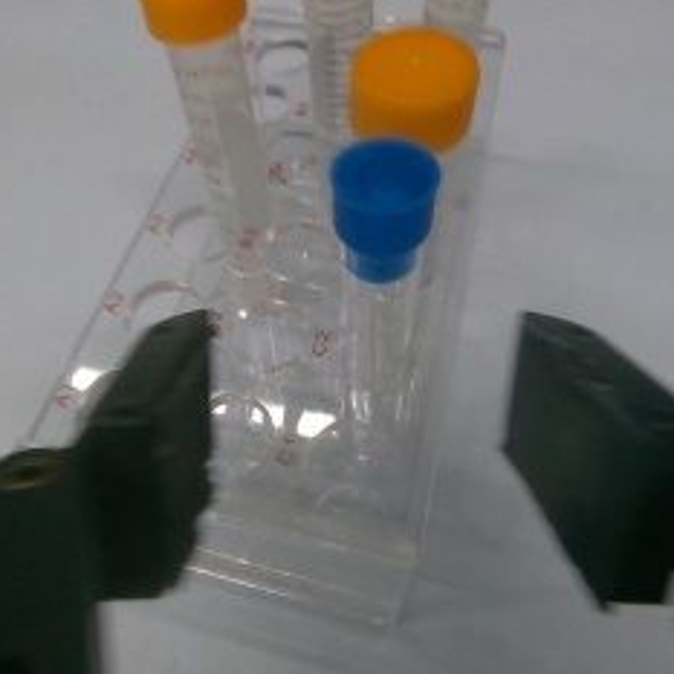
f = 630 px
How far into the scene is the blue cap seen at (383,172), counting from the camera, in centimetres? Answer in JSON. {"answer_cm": 9.3}
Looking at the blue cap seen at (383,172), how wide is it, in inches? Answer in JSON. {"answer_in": 0.6}
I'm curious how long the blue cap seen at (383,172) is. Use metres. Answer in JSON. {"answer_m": 0.022}
